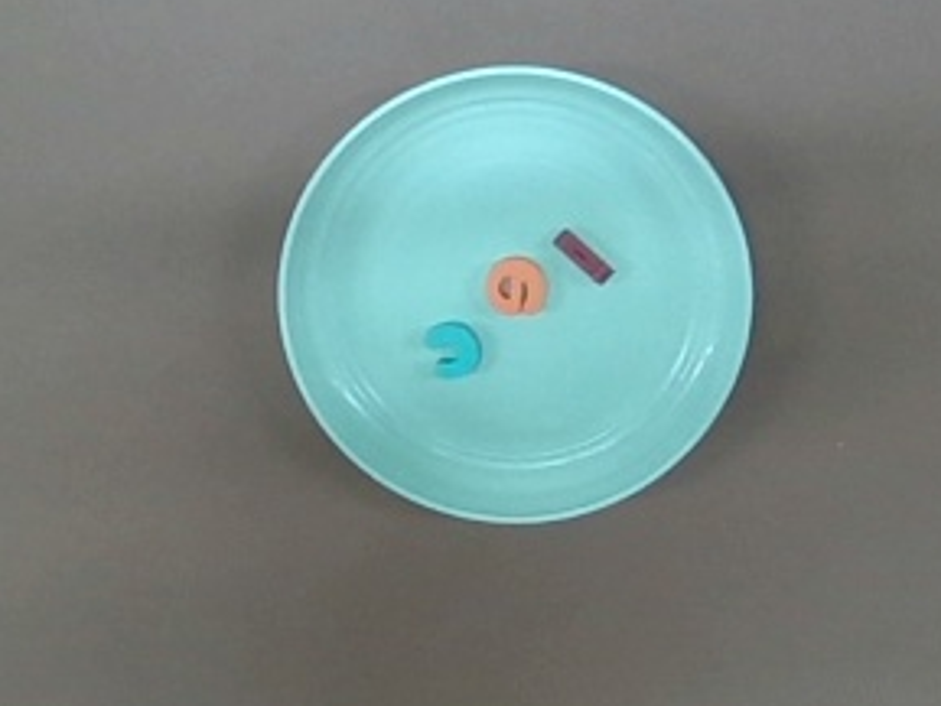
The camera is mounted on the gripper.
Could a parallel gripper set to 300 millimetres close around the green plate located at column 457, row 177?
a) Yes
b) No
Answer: a) Yes
